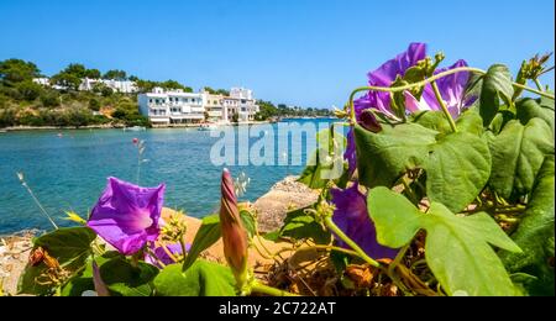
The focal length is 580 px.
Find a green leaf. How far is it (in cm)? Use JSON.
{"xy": [446, 242], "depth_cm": 31.7}
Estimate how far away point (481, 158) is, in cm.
36.7
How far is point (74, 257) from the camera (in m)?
0.480
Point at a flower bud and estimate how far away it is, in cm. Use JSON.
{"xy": [232, 231], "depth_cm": 33.4}
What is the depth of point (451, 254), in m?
0.312
